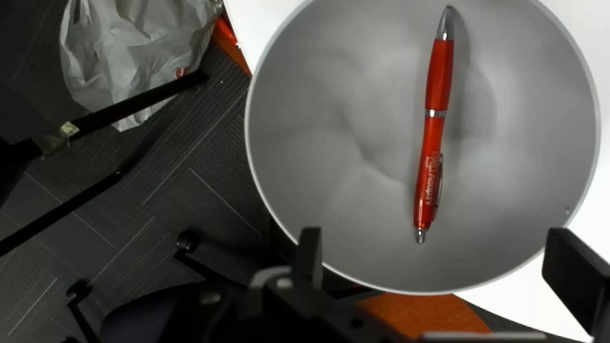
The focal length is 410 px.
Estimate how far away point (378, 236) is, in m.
0.276
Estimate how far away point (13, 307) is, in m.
1.787
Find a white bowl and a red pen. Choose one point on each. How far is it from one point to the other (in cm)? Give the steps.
White bowl: at (328, 161), depth ≈ 27.0 cm
Red pen: at (432, 133), depth ≈ 24.9 cm
Gap in the image plane ≈ 6.6 cm
Depth gap = 27.0 - 24.9 = 2.1 cm
Distance = √(gap in the image plane² + depth gap²) = √(6.6² + 2.1²) = 6.9 cm
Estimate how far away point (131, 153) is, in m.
1.284
